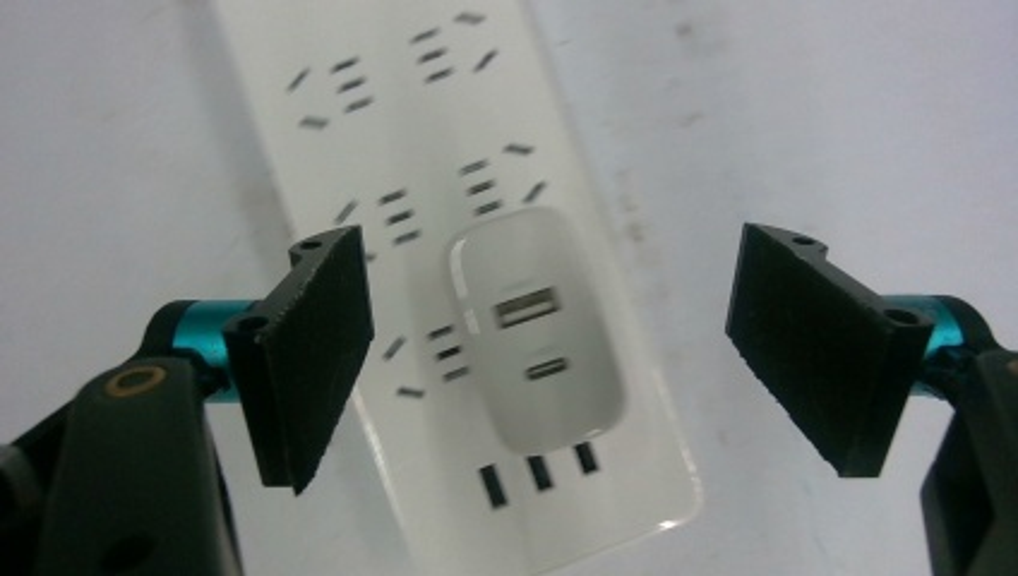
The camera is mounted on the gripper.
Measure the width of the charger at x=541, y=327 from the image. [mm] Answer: Approx. 40 mm
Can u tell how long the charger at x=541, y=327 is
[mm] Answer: Approx. 69 mm
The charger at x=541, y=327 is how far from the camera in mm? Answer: Approx. 151 mm
